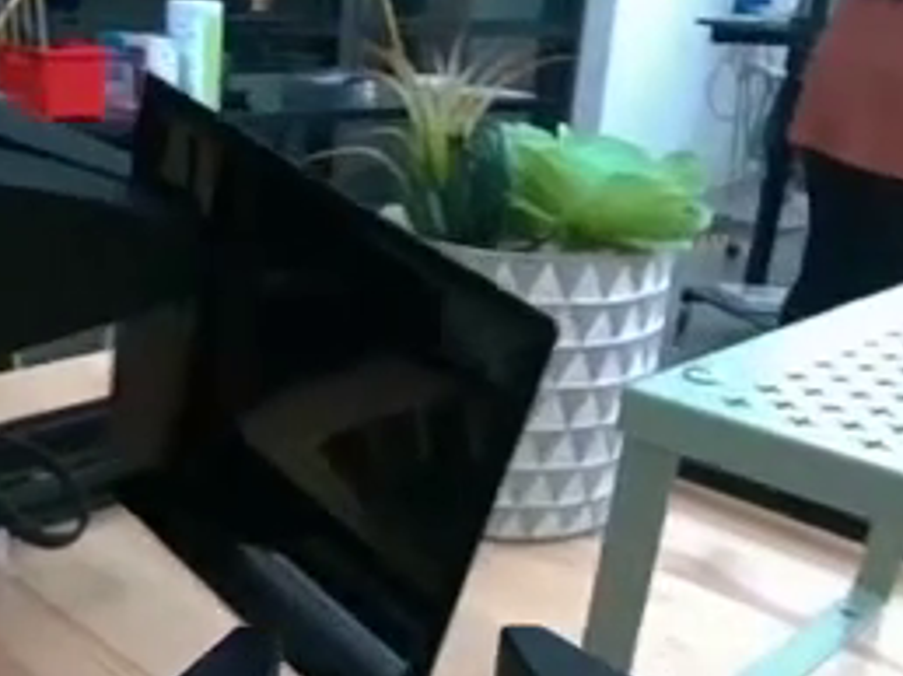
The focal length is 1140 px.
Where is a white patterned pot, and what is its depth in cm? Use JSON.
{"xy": [603, 295], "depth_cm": 45.2}
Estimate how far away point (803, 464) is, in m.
0.243
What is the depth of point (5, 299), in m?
0.138
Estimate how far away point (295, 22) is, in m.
3.685
